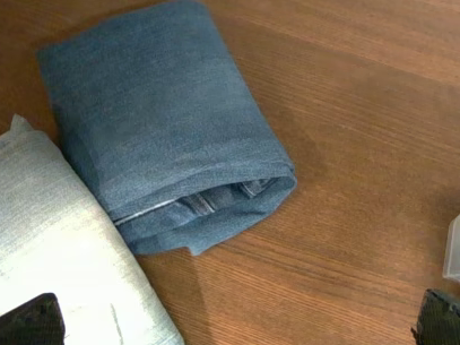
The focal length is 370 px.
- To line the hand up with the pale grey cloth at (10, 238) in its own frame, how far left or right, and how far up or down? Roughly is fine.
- Move 184 mm to the left and 94 mm down.
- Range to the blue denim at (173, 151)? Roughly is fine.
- The depth is 316 mm.
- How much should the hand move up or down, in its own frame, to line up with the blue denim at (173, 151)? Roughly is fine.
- The up/down move of the end effector in its own frame that lines it up with the blue denim at (173, 151) is 43 mm down.
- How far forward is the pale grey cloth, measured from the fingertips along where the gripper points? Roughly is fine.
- That'd be 168 mm.
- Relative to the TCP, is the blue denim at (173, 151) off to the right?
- no
